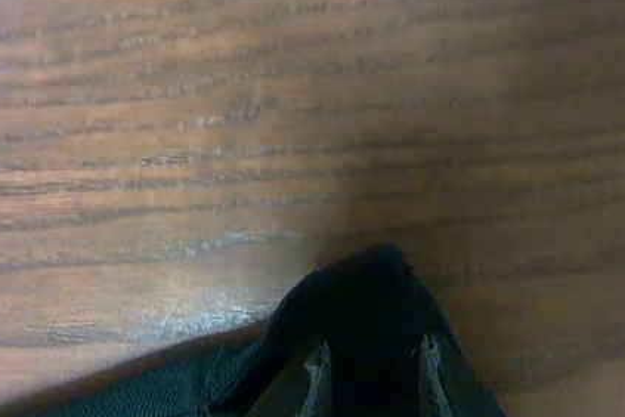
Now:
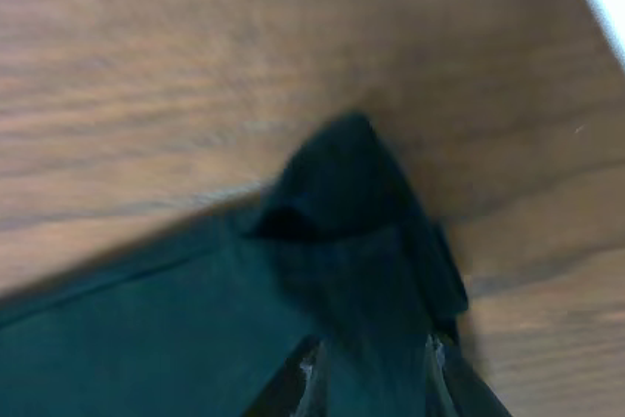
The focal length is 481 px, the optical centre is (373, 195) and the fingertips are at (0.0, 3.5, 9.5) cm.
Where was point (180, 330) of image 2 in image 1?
out of view
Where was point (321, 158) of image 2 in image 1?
[329, 302]
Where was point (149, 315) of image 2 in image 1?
out of view
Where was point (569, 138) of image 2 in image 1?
out of view
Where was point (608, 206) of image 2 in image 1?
out of view
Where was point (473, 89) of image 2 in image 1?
[544, 207]
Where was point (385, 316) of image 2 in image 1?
out of view
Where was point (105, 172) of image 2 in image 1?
[37, 284]
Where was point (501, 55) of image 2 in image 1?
[585, 163]
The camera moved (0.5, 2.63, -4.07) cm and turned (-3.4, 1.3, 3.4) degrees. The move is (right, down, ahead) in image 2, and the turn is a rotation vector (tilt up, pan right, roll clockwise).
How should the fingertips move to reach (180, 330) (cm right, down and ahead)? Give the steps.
In image 1: out of view, so can't triangulate
Depth by eye ≈ 15.2 cm
Right of the camera = (x - centre x) × depth / focal length = (180 - 373) × 15.2 / 481 = -6.1 cm
Down from the camera = (y - centre y) × depth / focal length = (330 - 195) × 15.2 / 481 = 4.3 cm
Offset = (right, down, depth) - fingertips = (-6.1, 4.3, 15.2) - (0.0, 3.5, 9.5) = (-6.1, 0.8, 5.7) cm
Between the fingers? no
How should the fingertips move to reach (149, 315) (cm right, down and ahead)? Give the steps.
In image 1: out of view, so can't triangulate
Depth by eye ≈ 15.3 cm
Right of the camera = (x - centre x) × depth / focal length = (149 - 373) × 15.3 / 481 = -7.1 cm
Down from the camera = (y - centre y) × depth / focal length = (315 - 195) × 15.3 / 481 = 3.8 cm
Offset = (right, down, depth) - fingertips = (-7.1, 3.8, 15.3) - (0.0, 3.5, 9.5) = (-7.1, 0.3, 5.8) cm
Between the fingers? no
